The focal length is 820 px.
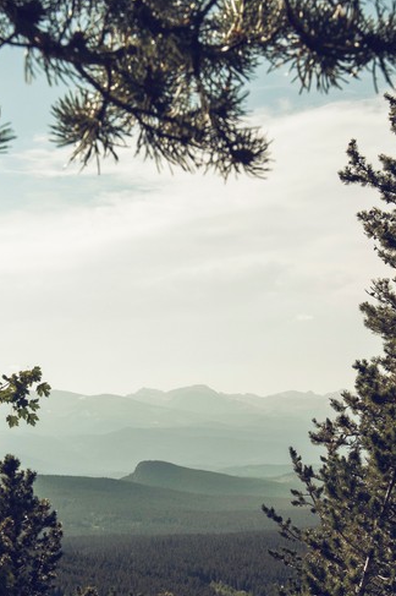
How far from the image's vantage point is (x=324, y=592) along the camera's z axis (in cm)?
2160

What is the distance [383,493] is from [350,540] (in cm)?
188

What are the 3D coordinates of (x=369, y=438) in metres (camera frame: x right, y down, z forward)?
(3.86, 3.19, 18.85)

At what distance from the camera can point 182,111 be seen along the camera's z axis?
485 cm

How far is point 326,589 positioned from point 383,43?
19572 millimetres

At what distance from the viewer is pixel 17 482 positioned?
16269 mm

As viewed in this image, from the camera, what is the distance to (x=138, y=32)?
14.7 ft

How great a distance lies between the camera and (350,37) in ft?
14.6

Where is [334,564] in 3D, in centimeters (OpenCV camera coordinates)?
(359, 707, 2196)

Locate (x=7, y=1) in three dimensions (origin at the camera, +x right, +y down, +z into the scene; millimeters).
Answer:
(-934, -1447, 4009)

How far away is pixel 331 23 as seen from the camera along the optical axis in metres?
4.47

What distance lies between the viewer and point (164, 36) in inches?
177

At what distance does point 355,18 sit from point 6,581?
334 inches

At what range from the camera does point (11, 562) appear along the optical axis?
15566 millimetres

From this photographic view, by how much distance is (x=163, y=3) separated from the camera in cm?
443
